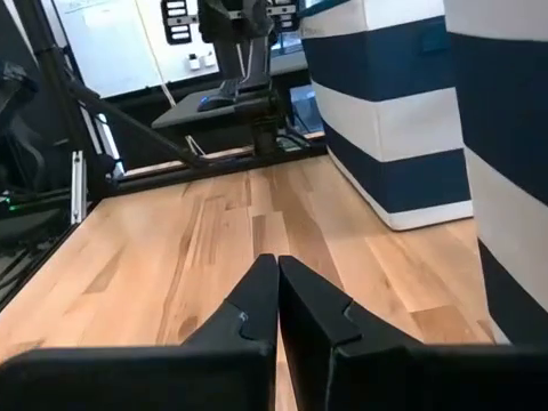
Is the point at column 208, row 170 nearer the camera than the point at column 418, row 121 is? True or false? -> False.
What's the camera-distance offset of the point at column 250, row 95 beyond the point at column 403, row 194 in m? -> 0.269 m.
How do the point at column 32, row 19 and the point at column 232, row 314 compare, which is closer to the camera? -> The point at column 232, row 314.
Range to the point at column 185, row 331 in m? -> 0.352 m.
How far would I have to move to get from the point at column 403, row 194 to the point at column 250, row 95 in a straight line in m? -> 0.380 m.
